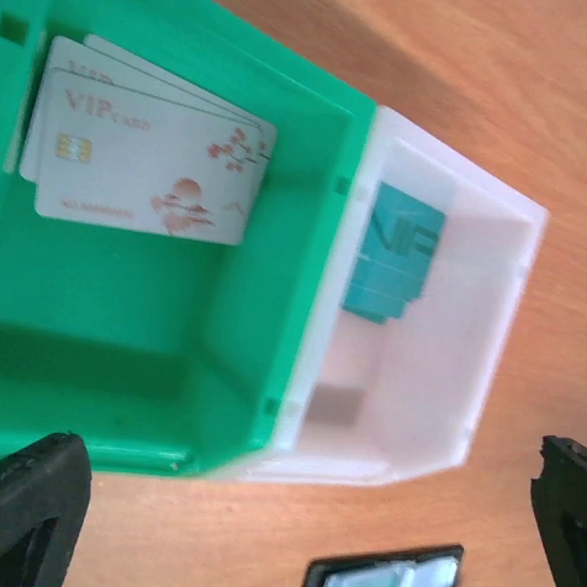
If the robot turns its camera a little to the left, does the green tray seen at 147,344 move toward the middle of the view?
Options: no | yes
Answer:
yes
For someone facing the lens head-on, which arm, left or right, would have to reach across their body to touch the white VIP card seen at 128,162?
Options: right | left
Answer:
left
